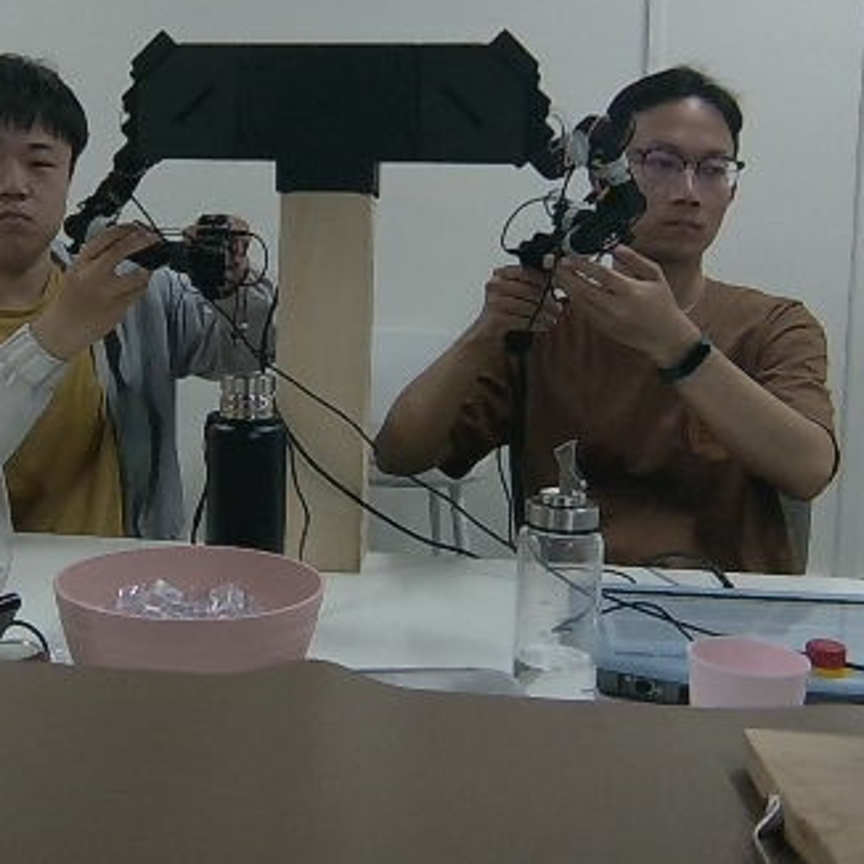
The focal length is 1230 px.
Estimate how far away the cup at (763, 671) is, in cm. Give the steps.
Actual size ≈ 7.8 cm
Opposite edges: (690, 671), (809, 671)
Size in the image = 809 - 690 = 119 px
Depth = focal length × actual size / size in the image = 1230 × 7.8 / 119 = 80.6 cm
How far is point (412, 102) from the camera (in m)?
1.224
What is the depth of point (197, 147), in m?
1.270
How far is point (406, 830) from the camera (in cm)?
50.7
